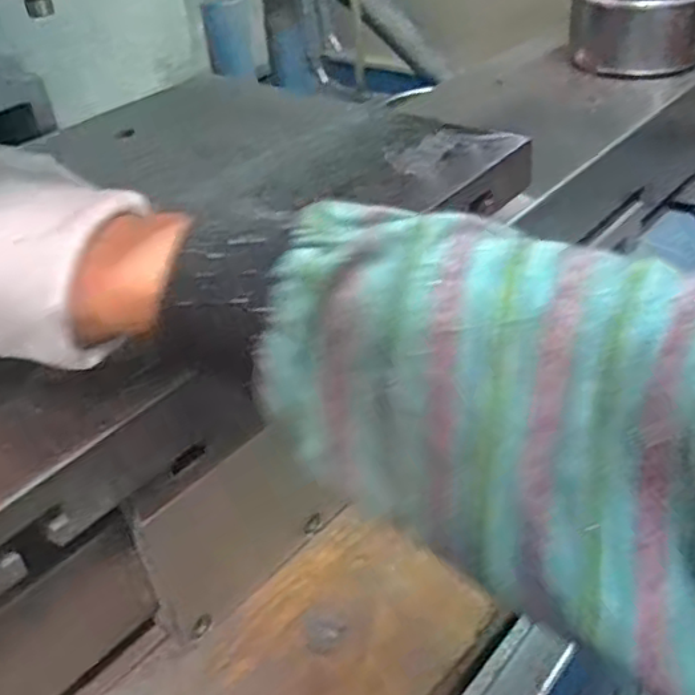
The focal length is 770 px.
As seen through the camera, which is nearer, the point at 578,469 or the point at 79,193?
the point at 578,469

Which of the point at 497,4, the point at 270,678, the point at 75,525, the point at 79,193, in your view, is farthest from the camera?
the point at 497,4

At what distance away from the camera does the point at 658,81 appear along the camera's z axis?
2.442 feet

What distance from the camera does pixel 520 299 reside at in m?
0.23

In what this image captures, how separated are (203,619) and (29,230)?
0.748 ft

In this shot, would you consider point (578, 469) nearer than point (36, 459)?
Yes

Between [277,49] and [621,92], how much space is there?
49.2 centimetres

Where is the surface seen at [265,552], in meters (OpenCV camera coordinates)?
(-0.043, 0.108, 0.419)

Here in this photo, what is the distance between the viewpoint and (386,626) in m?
0.40

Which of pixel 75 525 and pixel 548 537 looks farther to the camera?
pixel 75 525

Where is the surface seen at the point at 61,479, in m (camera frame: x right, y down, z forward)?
(-0.106, 0.048, 0.293)

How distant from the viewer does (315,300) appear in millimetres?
242

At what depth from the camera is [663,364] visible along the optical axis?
8.65 inches

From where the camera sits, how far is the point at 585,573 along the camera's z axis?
9.28 inches

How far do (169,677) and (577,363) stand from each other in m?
0.27

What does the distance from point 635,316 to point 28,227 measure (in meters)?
0.20

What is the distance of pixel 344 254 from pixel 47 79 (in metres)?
0.82

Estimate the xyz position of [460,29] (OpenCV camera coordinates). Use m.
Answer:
(0.152, -0.428, 1.003)

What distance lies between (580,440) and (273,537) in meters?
0.23

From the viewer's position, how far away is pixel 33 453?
29.3 cm

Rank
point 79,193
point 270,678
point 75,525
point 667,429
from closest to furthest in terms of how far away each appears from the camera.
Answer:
point 667,429 < point 79,193 < point 75,525 < point 270,678

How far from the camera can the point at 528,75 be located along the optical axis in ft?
2.39

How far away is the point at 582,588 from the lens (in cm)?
23.6
